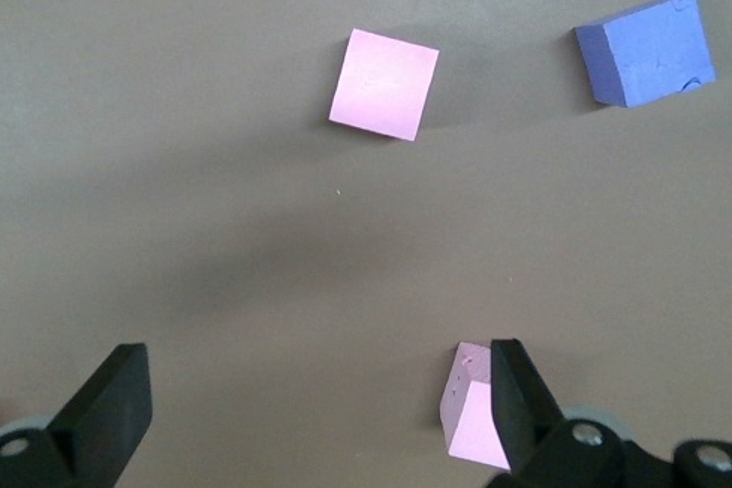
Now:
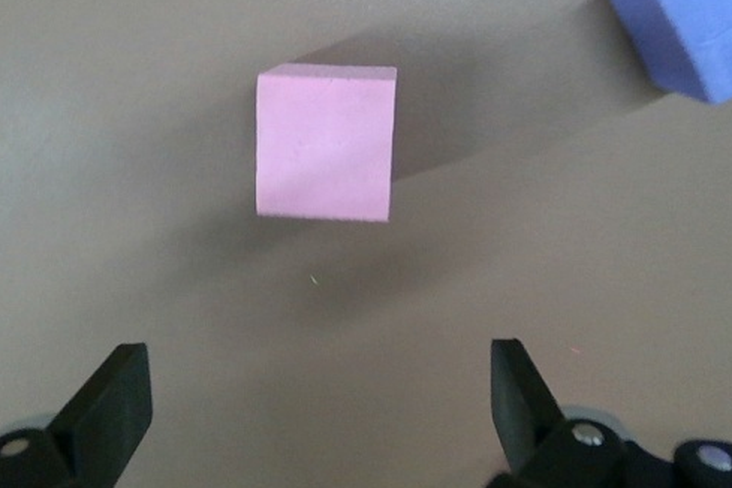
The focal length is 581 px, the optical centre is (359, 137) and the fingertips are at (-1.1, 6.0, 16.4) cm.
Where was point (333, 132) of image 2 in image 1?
[392, 75]
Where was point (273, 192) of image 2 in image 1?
[343, 107]
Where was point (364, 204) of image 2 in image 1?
[401, 126]
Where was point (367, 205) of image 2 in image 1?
[403, 128]
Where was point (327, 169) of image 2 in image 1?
[382, 99]
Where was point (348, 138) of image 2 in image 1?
[401, 81]
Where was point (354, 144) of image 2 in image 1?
[404, 85]
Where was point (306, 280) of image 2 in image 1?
[333, 191]
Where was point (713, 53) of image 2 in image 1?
[632, 75]
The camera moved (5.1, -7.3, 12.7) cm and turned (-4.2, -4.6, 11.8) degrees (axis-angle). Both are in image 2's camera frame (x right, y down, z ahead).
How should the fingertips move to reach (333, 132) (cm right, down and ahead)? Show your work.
Match in image 1: (392, 75)
Lens distortion: small
Corrected for the turn = (392, 75) rotated by (4.2, 4.6, -11.8) degrees = (421, 21)
Shift in y = 21 - 132 = -111 px
Pixels from centre = 21 - 137 = -116 px
Depth = (focal length * move down - pixels from centre * move ahead) / shift = (581 * (-7.3) - (-116) * 12.7) / (-111) = (-4241.3 - (-1473.2)) / (-111) = -2768.1 / (-111) = 24.9 cm
Right of the camera = (x - centre x) * depth / focal length = (333 - 359) * 24.9 / 581 = -1.1 cm
Down from the camera = (y - centre y) * depth / focal length = (132 - 137) * 24.9 / 581 = -0.2 cm
Offset = (right, down, depth) - fingertips = (-1.1, -0.2, 24.9) - (-1.1, 6.0, 16.4) = (0.0, -6.2, 8.5) cm
If I closed now, would that point be between the fingertips? no
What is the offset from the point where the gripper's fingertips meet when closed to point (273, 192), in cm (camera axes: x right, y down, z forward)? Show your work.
Match in image 1: (343, 107)
Lens distortion: small
Corrected for the turn = (343, 107) rotated by (4.2, 4.6, -11.8) degrees = (379, 63)
Shift in y = 63 - 192 = -129 px
Pixels from centre = 63 - 137 = -74 px
Depth = (focal length * move down - pixels from centre * move ahead) / shift = (581 * (-7.3) - (-74) * 12.7) / (-129) = (-4241.3 - (-939.8)) / (-129) = -3301.5 / (-129) = 25.6 cm
Right of the camera = (x - centre x) * depth / focal length = (273 - 359) * 25.6 / 581 = -3.8 cm
Down from the camera = (y - centre y) * depth / focal length = (192 - 137) * 25.6 / 581 = 2.4 cm
Offset = (right, down, depth) - fingertips = (-3.8, 2.4, 25.6) - (-1.1, 6.0, 16.4) = (-2.7, -3.6, 9.2) cm
If I closed now, would that point be between the fingertips? no
